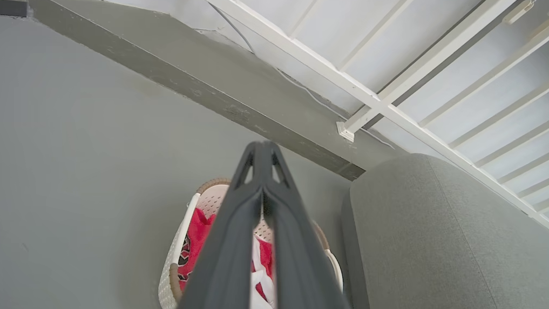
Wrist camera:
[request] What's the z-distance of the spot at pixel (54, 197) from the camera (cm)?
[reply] 41.6 centimetres
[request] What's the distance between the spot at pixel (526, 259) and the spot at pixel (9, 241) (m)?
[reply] 0.877 metres
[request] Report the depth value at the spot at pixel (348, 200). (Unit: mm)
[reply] 745 millimetres
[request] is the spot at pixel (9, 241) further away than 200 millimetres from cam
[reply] Yes
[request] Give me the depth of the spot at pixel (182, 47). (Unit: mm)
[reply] 741 millimetres
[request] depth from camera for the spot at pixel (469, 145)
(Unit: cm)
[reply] 109.1 centimetres
